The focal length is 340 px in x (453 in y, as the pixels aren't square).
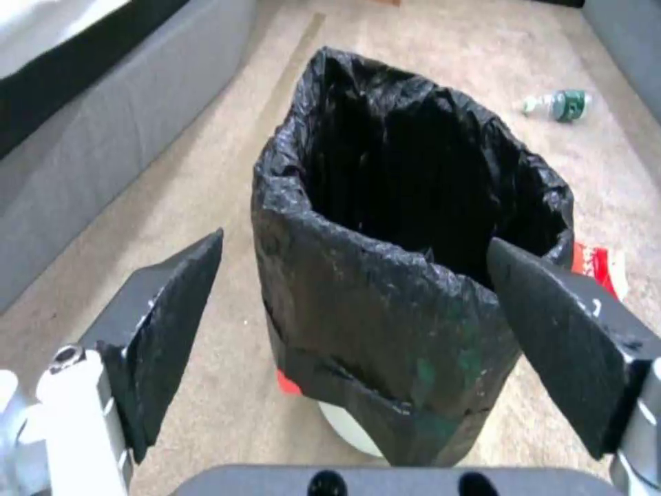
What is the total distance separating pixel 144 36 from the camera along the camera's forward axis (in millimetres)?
603

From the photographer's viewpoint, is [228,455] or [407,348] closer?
[407,348]

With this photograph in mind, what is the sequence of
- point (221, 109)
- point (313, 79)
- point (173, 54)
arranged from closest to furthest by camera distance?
point (313, 79), point (173, 54), point (221, 109)

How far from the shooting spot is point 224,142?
2.535 feet

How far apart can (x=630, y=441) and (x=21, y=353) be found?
64.2cm

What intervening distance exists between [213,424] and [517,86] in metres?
1.100

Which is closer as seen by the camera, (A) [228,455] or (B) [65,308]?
(A) [228,455]

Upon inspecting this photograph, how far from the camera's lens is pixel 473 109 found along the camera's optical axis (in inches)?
14.66

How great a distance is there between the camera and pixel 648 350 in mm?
76

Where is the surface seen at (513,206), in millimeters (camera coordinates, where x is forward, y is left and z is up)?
(360, -197, 33)

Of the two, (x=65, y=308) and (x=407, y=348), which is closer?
(x=407, y=348)

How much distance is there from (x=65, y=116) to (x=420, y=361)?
1.793 feet

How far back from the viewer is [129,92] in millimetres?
587

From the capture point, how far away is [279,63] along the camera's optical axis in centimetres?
101.2

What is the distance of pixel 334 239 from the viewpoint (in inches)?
9.19

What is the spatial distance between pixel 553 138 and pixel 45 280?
114.5cm

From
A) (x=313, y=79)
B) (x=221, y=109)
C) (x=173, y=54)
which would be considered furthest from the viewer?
(x=221, y=109)

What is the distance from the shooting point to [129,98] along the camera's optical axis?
1.939 feet

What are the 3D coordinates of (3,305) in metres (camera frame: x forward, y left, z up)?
(0.473, 0.466, -0.062)

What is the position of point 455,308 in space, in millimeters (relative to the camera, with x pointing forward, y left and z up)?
(216, -81, -30)

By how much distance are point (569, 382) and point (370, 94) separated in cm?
31.7

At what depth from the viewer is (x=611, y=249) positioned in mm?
671

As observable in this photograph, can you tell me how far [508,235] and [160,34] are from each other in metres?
0.656
